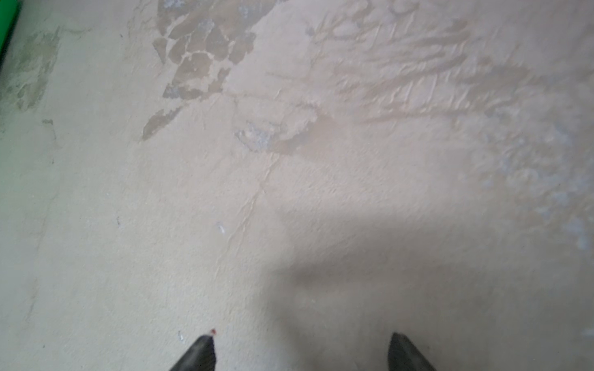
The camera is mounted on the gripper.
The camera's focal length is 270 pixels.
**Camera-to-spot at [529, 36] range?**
0.104 meters

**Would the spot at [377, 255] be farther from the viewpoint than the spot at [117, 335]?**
no

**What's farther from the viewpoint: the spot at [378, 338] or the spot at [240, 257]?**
the spot at [240, 257]

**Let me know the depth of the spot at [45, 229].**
0.201 meters

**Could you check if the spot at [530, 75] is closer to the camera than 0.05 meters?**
no

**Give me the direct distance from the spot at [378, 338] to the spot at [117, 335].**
0.141 meters

